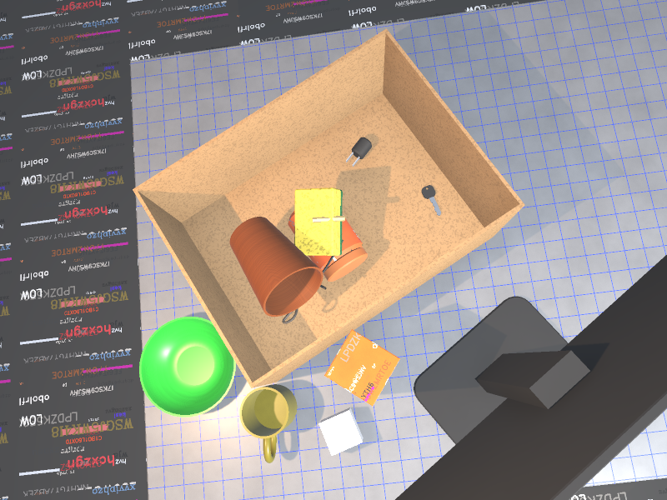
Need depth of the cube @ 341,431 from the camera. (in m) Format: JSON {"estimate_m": 0.733}
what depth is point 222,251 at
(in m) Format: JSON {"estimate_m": 0.841}
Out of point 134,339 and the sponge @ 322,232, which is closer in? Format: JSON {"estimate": "sponge @ 322,232"}
